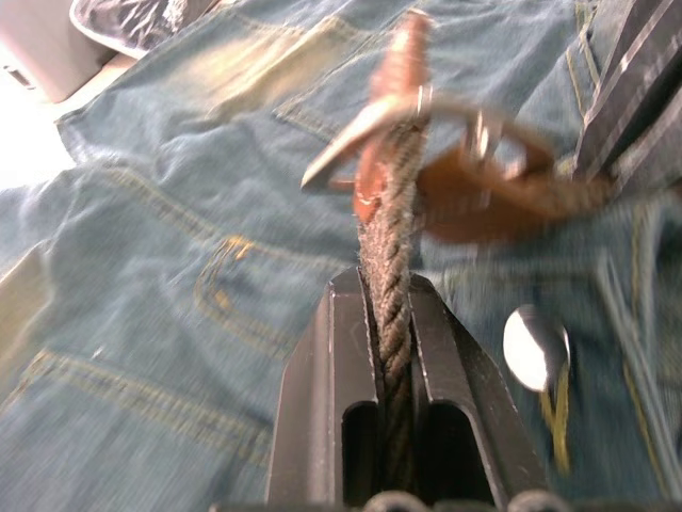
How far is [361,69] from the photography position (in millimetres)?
254

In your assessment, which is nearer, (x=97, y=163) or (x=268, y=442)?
(x=268, y=442)

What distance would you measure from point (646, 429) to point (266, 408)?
4.18 inches

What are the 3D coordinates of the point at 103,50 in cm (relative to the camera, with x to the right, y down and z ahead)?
(-24.7, -21.3, 43.4)

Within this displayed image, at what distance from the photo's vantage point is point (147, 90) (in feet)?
1.089

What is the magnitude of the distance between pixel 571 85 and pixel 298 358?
181mm

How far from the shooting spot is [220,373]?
155 millimetres

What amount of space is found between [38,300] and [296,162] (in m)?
0.145

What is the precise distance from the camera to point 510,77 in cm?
20.0

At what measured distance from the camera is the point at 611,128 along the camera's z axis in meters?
0.097

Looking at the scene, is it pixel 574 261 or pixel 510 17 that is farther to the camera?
pixel 510 17

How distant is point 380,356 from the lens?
0.067 metres

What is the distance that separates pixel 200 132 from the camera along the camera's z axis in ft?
0.866

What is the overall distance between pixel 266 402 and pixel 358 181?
0.092 metres

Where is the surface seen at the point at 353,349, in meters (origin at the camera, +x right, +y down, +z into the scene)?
(0.002, 0.014, 0.064)

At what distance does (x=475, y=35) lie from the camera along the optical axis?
0.236 metres

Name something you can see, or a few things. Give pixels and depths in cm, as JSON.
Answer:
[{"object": "braided belt", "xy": [393, 214], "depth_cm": 7.3}, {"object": "silver buckle", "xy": [425, 118], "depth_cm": 7.5}]
